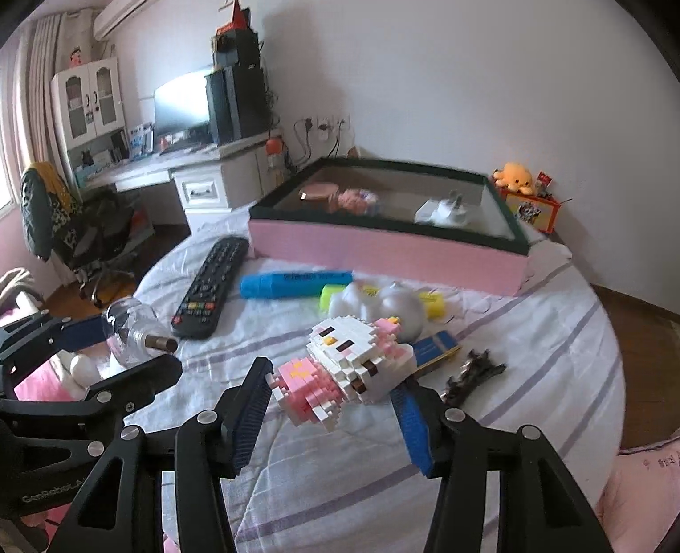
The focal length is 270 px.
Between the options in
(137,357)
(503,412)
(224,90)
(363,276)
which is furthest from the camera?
(224,90)

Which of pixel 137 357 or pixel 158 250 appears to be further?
pixel 158 250

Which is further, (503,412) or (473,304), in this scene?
(473,304)

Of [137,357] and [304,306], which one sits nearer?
[137,357]

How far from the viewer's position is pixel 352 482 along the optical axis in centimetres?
11.3

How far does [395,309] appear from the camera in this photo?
0.171 metres

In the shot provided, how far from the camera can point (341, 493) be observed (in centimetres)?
10.8

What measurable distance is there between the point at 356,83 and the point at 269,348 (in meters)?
1.318

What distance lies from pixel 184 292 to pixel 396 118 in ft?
4.087

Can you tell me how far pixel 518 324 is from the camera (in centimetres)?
19.8

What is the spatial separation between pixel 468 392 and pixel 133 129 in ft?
8.005

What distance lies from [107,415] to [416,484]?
0.150 meters

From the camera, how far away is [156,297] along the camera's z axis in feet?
0.781

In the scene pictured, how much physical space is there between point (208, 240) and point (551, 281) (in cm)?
42.0

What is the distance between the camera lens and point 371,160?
1.366 feet

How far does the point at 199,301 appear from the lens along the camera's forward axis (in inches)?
8.65

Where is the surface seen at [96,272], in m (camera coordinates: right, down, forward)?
(-1.643, -0.062, 1.315)

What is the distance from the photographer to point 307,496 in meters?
0.107

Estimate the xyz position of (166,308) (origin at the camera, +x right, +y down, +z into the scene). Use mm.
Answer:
(-166, 28, 225)

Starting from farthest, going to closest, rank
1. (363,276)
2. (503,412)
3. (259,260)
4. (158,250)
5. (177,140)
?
1. (158,250)
2. (177,140)
3. (259,260)
4. (363,276)
5. (503,412)

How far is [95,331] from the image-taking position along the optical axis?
117mm

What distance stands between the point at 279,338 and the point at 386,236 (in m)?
0.124

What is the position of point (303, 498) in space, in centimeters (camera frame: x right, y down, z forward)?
(-1.8, 11.3, 10.6)
